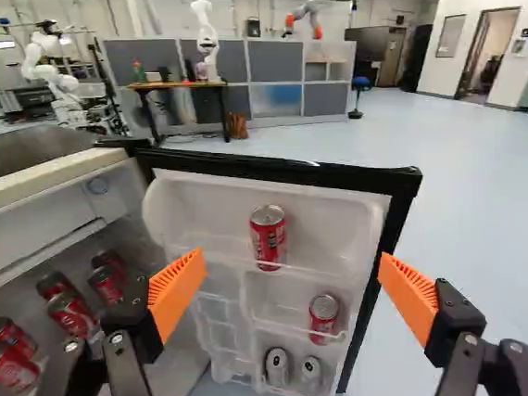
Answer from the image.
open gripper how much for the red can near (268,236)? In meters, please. Approximately 0.052 meters.
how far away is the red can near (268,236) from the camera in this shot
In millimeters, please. Approximately 338 millimeters.
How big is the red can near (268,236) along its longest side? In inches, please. Approximately 4.4 inches.
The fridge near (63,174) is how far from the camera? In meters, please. Approximately 0.317 meters.
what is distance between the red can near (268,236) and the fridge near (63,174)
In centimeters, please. Approximately 31.3 centimeters.
